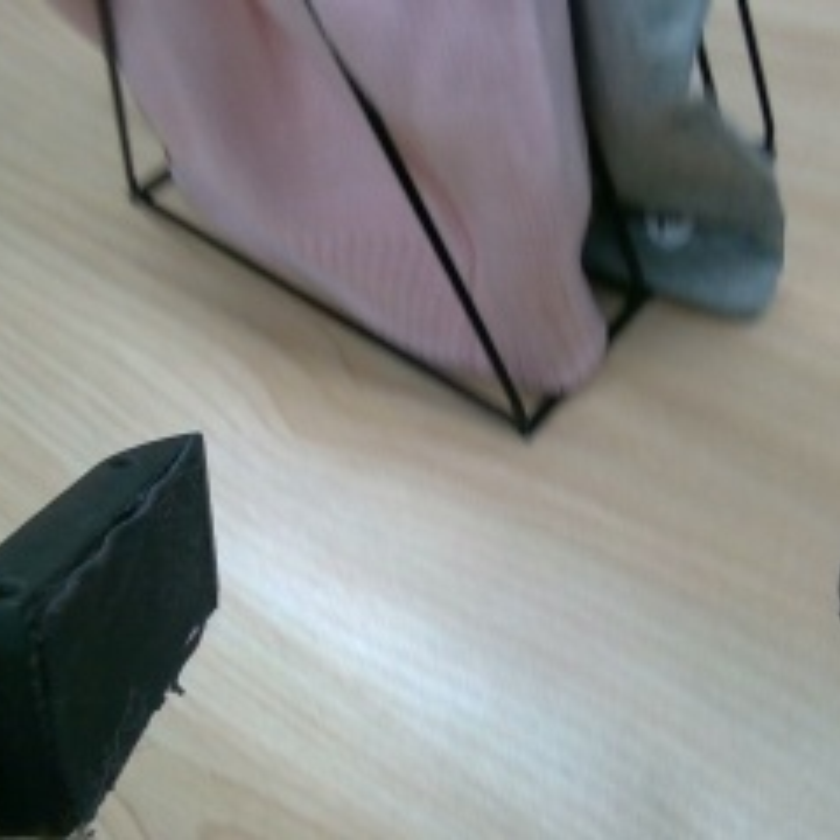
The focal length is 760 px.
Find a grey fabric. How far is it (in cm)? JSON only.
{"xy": [691, 173], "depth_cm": 20.3}
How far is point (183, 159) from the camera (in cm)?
23.7
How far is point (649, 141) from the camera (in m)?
0.192
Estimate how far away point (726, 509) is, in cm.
20.2
